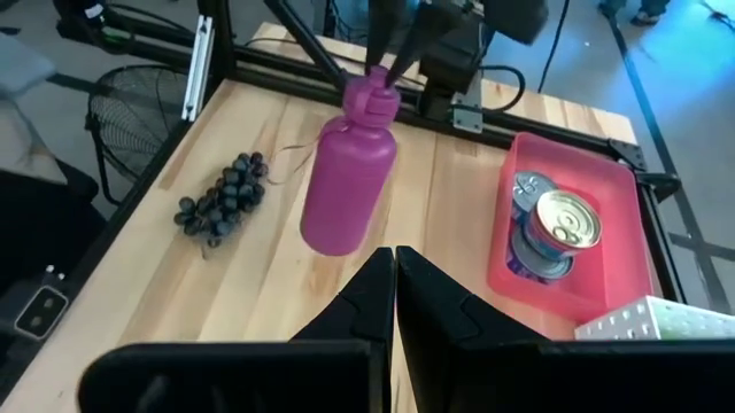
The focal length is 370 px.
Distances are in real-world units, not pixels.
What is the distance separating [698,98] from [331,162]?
3252 millimetres

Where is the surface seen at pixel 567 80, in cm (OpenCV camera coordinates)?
(131.1, -79.2, 240.1)

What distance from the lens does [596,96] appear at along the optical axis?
2344mm

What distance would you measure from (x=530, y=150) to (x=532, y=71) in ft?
6.931

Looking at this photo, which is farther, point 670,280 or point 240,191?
point 670,280

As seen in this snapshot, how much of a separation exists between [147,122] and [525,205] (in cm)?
103.1

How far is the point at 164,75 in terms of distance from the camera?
3.208ft

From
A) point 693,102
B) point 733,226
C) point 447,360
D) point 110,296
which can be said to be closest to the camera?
point 447,360

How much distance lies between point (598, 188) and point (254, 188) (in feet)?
1.756

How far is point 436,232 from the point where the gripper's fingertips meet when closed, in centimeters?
42.5

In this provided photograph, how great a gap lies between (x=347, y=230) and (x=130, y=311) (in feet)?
0.833

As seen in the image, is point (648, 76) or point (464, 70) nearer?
point (464, 70)

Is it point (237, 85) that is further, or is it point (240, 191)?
point (237, 85)

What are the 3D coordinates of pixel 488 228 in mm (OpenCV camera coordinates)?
(178, 37, 541)

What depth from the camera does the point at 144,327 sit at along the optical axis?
39.4cm

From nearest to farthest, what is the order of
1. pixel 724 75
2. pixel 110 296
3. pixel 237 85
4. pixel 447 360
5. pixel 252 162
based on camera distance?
pixel 447 360, pixel 110 296, pixel 252 162, pixel 237 85, pixel 724 75

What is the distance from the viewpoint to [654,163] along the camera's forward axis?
80.69 inches

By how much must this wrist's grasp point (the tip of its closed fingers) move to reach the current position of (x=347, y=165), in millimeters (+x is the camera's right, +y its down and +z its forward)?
(-26, -51, 215)

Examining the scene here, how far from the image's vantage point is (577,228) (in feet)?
1.531

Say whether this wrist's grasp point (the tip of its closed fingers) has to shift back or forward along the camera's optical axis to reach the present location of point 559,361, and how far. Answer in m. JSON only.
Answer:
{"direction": "back", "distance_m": 0.074}

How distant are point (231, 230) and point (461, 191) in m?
0.336

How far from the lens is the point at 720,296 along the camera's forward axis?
1.590m

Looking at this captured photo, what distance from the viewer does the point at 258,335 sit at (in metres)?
0.409

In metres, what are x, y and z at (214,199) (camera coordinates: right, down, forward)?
(-0.186, -0.005, 0.459)

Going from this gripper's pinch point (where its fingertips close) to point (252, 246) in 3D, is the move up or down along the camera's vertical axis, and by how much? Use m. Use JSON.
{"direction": "down", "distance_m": 0.035}

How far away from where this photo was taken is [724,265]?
1.696 metres

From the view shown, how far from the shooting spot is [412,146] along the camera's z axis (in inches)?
24.02
